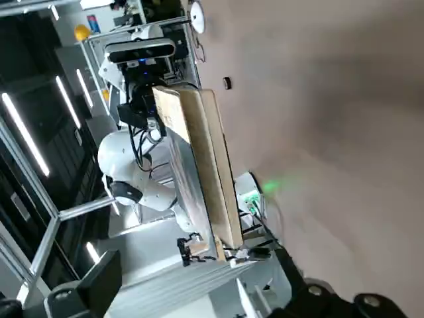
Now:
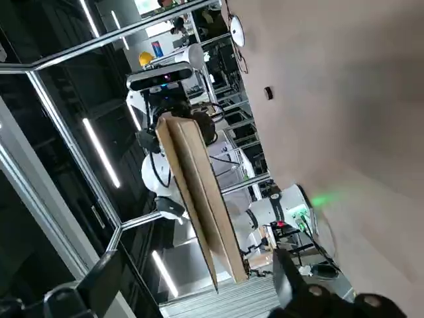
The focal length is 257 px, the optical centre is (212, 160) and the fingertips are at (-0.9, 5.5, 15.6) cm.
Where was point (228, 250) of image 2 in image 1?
[230, 219]
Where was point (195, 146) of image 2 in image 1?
[210, 114]
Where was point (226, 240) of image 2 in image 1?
[229, 210]
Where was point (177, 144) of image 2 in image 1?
[189, 113]
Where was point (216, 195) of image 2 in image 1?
[225, 166]
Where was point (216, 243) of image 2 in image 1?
[219, 214]
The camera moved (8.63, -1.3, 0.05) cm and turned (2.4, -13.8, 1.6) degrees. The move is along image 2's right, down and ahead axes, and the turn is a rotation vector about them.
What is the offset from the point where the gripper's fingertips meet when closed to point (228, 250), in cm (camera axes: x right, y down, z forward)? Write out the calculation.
In image 1: (230, 219)
Lens distortion: small
Without the rotation = (230, 219) rotated by (-2.4, 13.8, -1.6) degrees = (297, 232)
Parallax in x = 297 - 228 = 69 px
Pixels from centre = 297 - 212 = 85 px
Depth = (focal length * move right - pixels from centre * move ahead) / parallax = (257 * 8.63 - 85 * 0.05) / 69 = (2217.91 - 4.25) / 69 = 2213.66 / 69 = 32.1 cm
Right of the camera = (x - centre x) * depth / focal length = (228 - 212) * 32.1 / 257 = 2.0 cm
Down from the camera = (y - centre y) * depth / focal length = (250 - 160) * 32.1 / 257 = 11.2 cm
From the fingertips = (right, down, depth) - fingertips = (2.0, 11.2, 32.1) - (-0.9, 5.5, 15.6) = (2.9, 5.7, 16.5) cm
Between the fingers? no
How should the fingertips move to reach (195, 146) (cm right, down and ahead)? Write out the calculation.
In image 1: (210, 114)
Lens distortion: small
Without the rotation = (210, 114) rotated by (-2.4, 13.8, -1.6) degrees = (272, 123)
Parallax in x = 272 - 195 = 77 px
Pixels from centre = 272 - 212 = 60 px
Depth = (focal length * move right - pixels from centre * move ahead) / parallax = (257 * 8.63 - 60 * 0.05) / 77 = (2217.91 - 3) / 77 = 2214.91 / 77 = 28.8 cm
Right of the camera = (x - centre x) * depth / focal length = (195 - 212) * 28.8 / 257 = -1.9 cm
Down from the camera = (y - centre y) * depth / focal length = (146 - 160) * 28.8 / 257 = -1.6 cm
From the fingertips = (right, down, depth) - fingertips = (-1.9, -1.6, 28.8) - (-0.9, 5.5, 15.6) = (-1.0, -7.1, 13.2) cm
Between the fingers? no
